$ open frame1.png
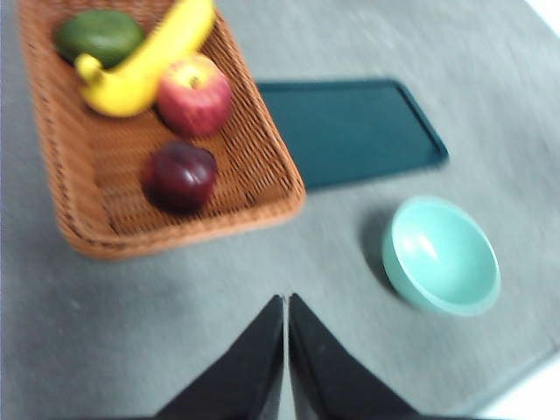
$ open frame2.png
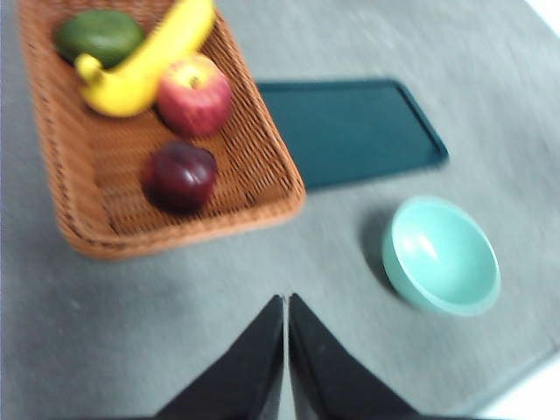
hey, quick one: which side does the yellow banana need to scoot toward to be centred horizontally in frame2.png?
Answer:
right
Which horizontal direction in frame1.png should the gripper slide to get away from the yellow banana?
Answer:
right
